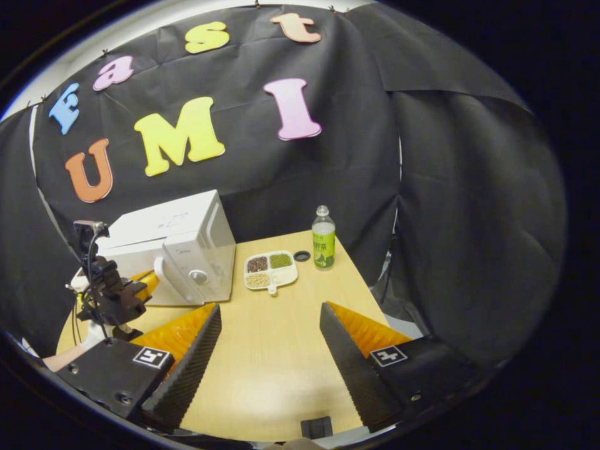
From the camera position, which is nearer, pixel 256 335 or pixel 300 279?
pixel 256 335

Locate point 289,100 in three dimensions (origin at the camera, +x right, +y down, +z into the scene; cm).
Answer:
(-1.5, -54.9, 63.4)

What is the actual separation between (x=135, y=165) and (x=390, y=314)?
176.8cm

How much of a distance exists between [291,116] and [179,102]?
1.498 feet

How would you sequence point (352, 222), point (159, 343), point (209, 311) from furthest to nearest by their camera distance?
point (352, 222) → point (209, 311) → point (159, 343)

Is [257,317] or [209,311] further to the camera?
[257,317]

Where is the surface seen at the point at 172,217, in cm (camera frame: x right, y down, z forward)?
(-34.1, -2.5, 46.1)

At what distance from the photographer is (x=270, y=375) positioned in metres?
0.292

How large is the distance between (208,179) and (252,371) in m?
0.753

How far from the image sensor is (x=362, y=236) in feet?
3.398

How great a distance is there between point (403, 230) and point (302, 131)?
768 mm

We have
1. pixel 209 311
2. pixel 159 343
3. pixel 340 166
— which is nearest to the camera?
pixel 159 343

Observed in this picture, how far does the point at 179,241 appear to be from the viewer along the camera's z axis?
35.4 cm

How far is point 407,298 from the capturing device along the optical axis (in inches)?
42.68

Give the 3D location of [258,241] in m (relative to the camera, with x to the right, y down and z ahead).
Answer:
(-0.163, 0.074, 0.771)

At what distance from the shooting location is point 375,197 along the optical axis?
0.918 m

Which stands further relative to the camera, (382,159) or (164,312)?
(382,159)

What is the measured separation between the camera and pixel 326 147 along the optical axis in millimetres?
761

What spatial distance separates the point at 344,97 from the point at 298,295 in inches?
33.79

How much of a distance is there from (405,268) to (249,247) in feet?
3.021

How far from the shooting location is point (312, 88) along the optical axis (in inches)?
24.33

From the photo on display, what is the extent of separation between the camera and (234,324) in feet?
1.382

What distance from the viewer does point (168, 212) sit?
1.662 ft
